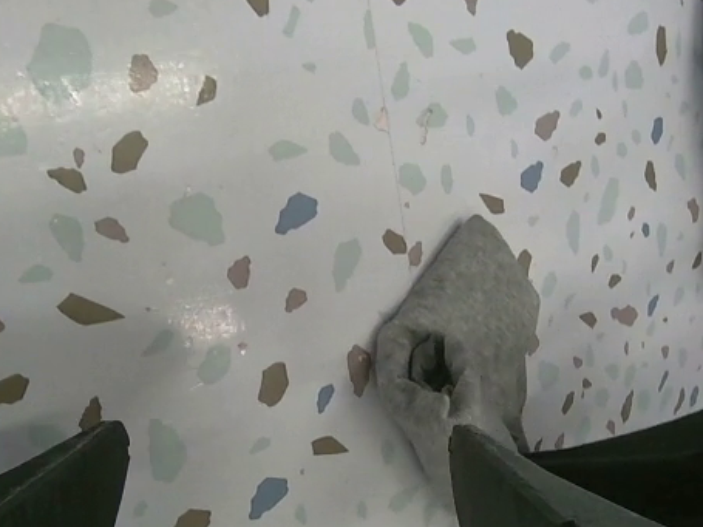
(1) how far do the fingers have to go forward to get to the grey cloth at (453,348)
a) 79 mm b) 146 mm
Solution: a
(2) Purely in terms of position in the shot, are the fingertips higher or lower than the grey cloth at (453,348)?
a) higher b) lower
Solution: b
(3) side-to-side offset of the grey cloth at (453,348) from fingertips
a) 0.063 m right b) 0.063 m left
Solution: a
